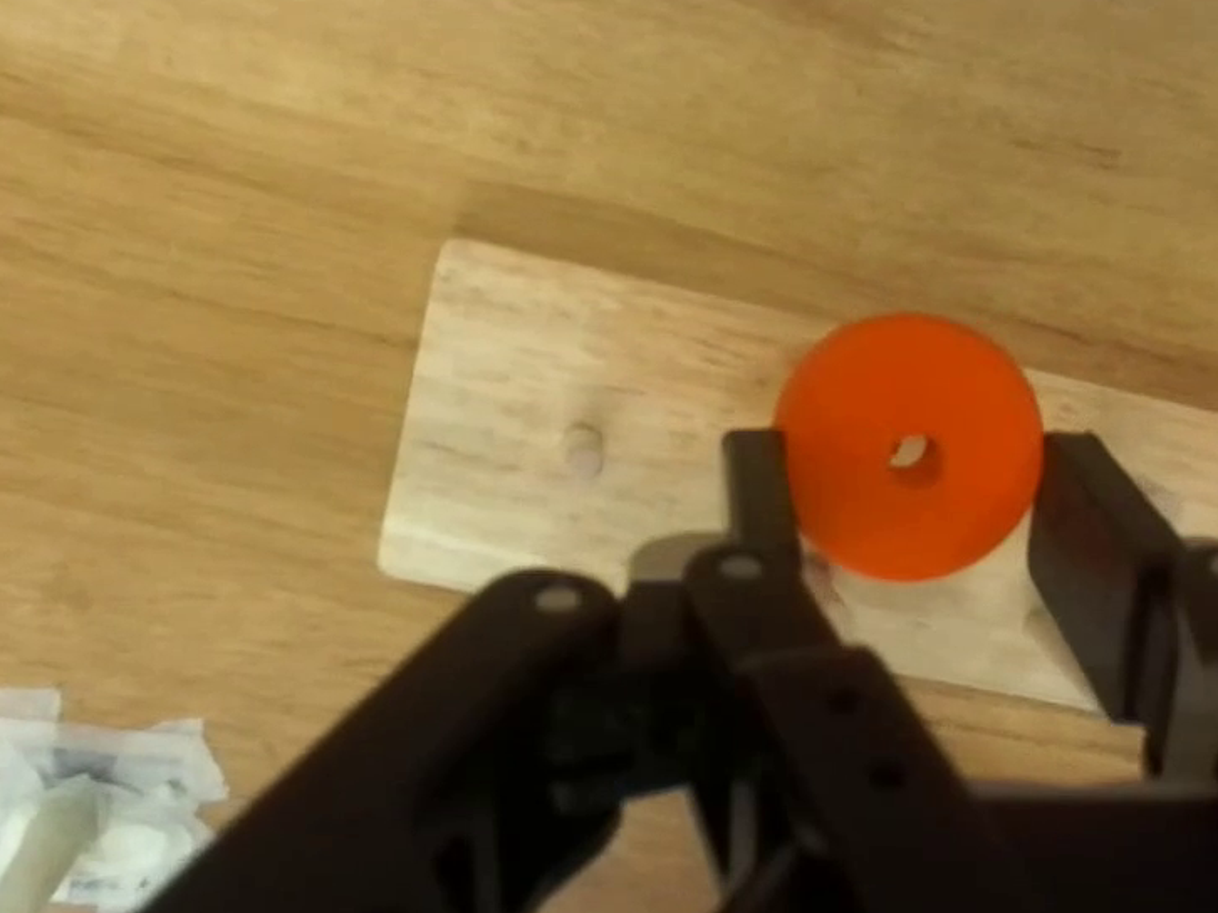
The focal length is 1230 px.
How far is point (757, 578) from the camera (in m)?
0.125
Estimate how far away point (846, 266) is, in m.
0.201
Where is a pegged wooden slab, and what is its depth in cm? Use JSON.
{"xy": [588, 370], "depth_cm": 19.5}
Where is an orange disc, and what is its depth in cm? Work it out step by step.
Location: (908, 408)
Edges: (885, 315), (942, 576)
Span in pixels = √((942 − 885)² + (576 − 315)²) = 267 px
Real span ≈ 3.5 cm
Distance from the camera = focal length × real span ÷ span in pixels = 1230 × 3.5 ÷ 267 = 16.1 cm
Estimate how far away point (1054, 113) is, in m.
0.201
